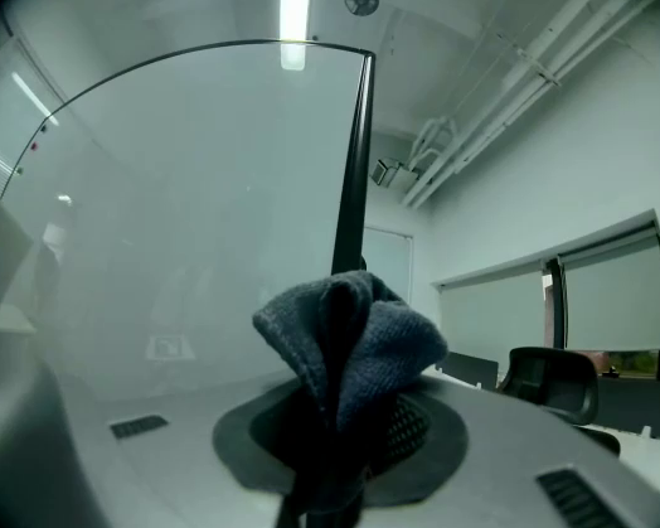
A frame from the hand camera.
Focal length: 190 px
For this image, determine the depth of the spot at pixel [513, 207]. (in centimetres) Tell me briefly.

Roughly 112.1 centimetres from the viewpoint.

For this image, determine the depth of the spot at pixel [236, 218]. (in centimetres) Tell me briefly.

Roughly 14.7 centimetres from the viewpoint.

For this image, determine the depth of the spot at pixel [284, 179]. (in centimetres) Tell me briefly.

Roughly 15.7 centimetres from the viewpoint.

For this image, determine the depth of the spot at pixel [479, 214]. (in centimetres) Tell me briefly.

Roughly 151.4 centimetres from the viewpoint.

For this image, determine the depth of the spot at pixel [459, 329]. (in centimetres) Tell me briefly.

Roughly 173.9 centimetres from the viewpoint.

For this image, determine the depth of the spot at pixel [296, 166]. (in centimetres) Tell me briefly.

Roughly 16.1 centimetres from the viewpoint.

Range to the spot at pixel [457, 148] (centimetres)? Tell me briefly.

I'd say 134.2 centimetres.

